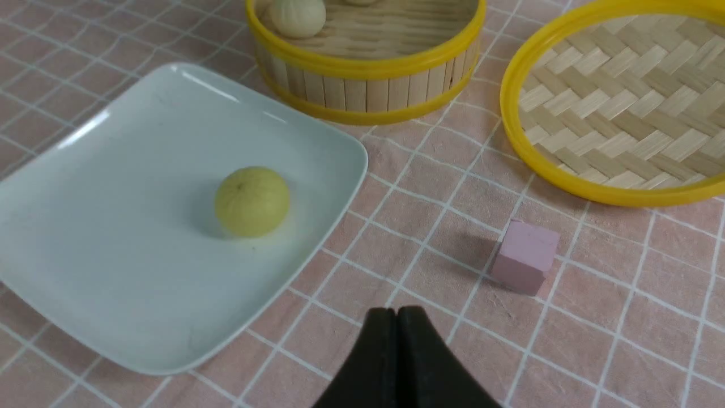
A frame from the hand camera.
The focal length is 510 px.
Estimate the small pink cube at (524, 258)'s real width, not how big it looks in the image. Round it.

3 cm.

